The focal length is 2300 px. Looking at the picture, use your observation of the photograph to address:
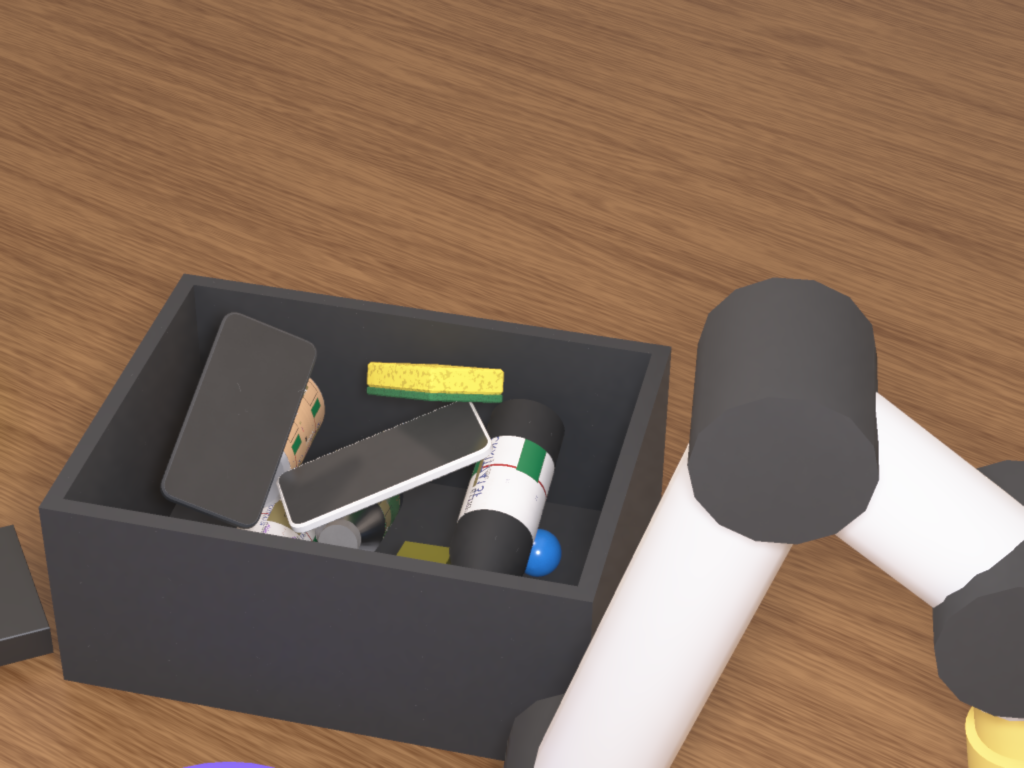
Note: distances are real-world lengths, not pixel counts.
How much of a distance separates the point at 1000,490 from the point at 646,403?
0.455 m

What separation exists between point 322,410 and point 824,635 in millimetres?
433

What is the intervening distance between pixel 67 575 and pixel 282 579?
167 mm

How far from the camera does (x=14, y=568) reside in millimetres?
1783

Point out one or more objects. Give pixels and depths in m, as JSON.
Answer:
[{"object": "ball", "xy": [544, 554], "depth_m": 1.796}, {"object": "sponge", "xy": [435, 382], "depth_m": 1.705}]

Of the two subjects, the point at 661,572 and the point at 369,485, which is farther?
the point at 369,485

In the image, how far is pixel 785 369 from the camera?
1.230 metres

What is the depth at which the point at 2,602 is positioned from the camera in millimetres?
1753

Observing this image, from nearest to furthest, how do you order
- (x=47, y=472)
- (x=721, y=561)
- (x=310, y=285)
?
(x=721, y=561), (x=47, y=472), (x=310, y=285)

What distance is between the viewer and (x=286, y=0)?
2.581 metres

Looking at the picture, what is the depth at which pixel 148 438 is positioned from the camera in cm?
179.1

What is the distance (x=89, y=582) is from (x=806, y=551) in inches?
22.69

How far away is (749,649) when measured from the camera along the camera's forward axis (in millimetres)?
1761

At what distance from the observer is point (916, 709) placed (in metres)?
1.713

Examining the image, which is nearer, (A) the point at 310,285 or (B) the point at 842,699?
(B) the point at 842,699

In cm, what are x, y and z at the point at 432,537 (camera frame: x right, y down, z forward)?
(-6.4, 12.4, 185.5)

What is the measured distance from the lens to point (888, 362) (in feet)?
6.744

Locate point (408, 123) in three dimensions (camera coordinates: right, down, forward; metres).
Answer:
(-0.107, -0.269, 2.373)
